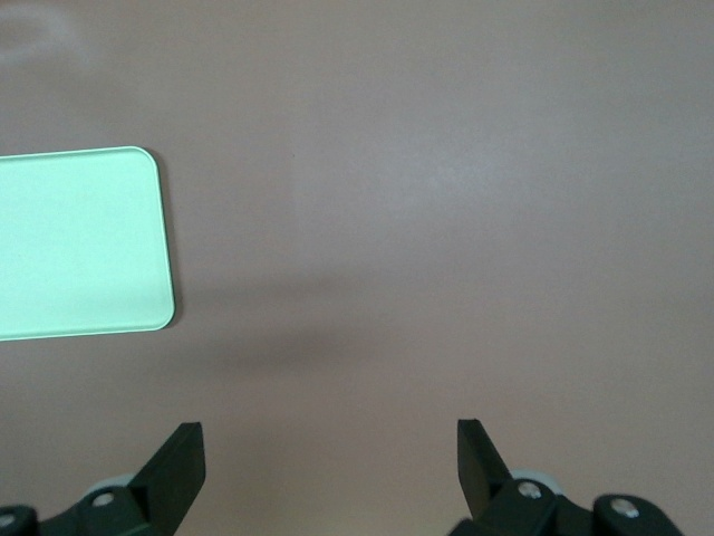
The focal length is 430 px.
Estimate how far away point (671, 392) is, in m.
0.64
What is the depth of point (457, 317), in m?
0.64
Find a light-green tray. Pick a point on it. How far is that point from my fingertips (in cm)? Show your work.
Where the fingertips would meet: at (331, 427), depth ≈ 16.4 cm
Light-green tray: at (85, 270), depth ≈ 63.0 cm
Ahead = object depth - fingertip depth = 63.0 - 16.4 = 46.6 cm
Right of the fingertips ≈ -39.3 cm
Down from the fingertips ≈ -5.8 cm
Distance = sqrt(ahead^2 + right^2 + down^2) = sqrt(46.6^2 + (-39.3)^2 + (-5.8)^2) = 61.2 cm
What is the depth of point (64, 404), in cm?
66.7
